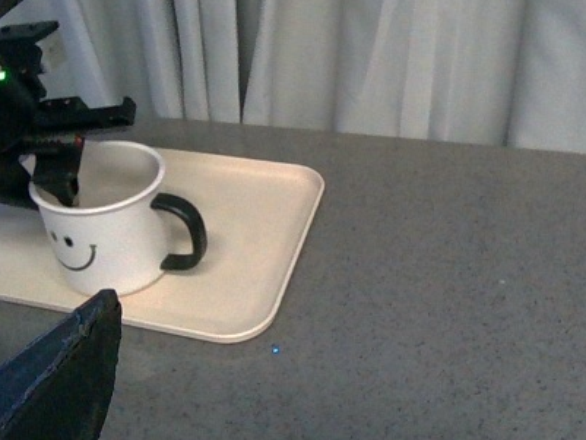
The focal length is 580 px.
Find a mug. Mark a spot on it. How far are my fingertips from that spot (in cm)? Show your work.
Where the fingertips would meet: pixel (360, 310), depth ≈ 10.0 cm
Mug: pixel (107, 241), depth ≈ 40.5 cm
Forward = object depth - fingertip depth = 40.5 - 10.0 = 30.5 cm
Right of the fingertips ≈ -15.2 cm
Down from the fingertips ≈ 2.1 cm
Straight-line distance = sqrt(forward^2 + right^2 + down^2) = sqrt(30.5^2 + (-15.2)^2 + 2.1^2) = 34.1 cm
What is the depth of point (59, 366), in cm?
7.9
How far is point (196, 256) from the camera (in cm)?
44.9
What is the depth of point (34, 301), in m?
0.435
